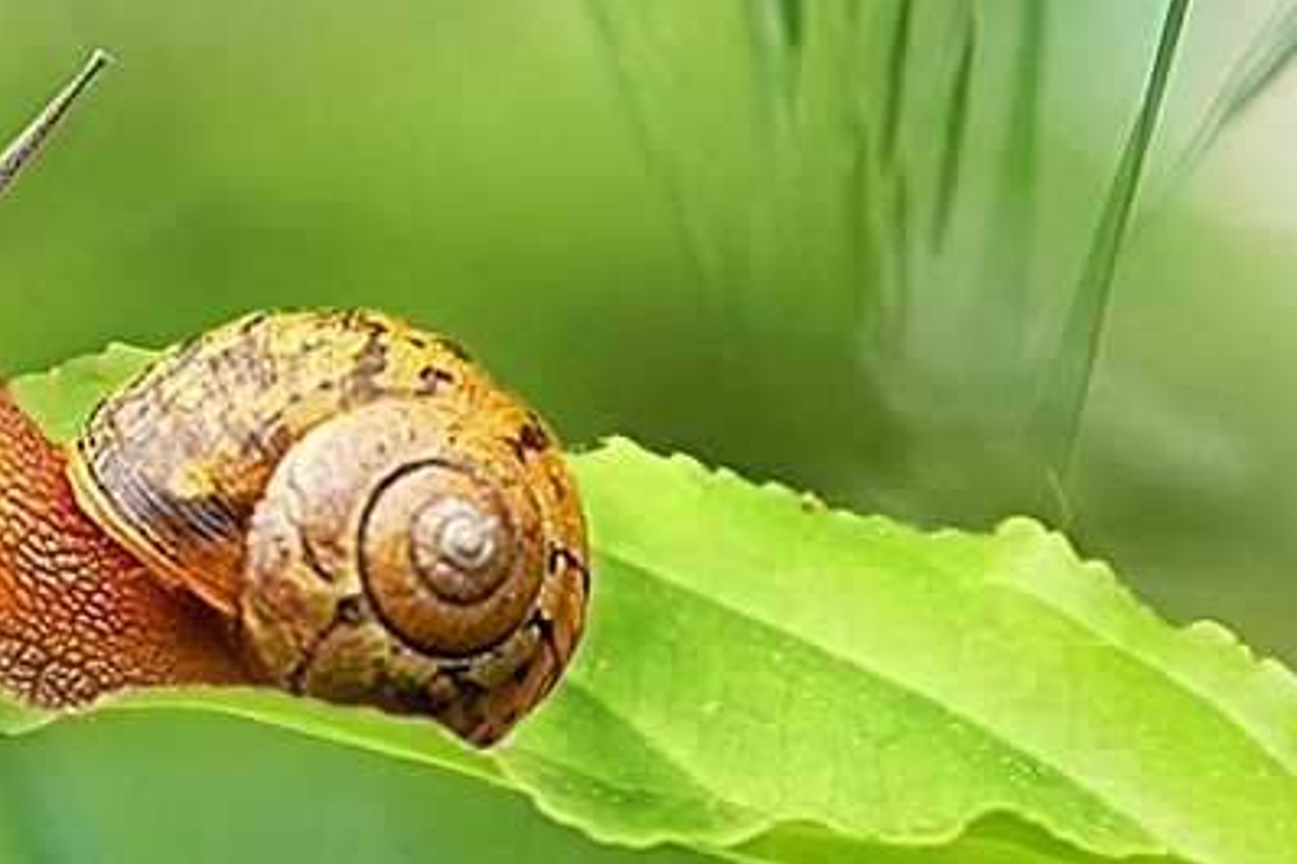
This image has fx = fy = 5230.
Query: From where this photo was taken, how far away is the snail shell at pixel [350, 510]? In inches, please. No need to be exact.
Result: About 8 inches.
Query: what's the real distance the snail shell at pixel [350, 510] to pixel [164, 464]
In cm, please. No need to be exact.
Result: roughly 1 centimeter
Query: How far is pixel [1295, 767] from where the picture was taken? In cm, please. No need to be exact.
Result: I'd estimate 15 centimeters.
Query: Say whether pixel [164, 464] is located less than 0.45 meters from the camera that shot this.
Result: yes
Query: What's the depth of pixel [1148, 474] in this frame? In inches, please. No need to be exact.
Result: The camera is 11 inches from pixel [1148, 474].
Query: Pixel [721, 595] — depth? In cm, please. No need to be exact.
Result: Looks like 16 centimeters.
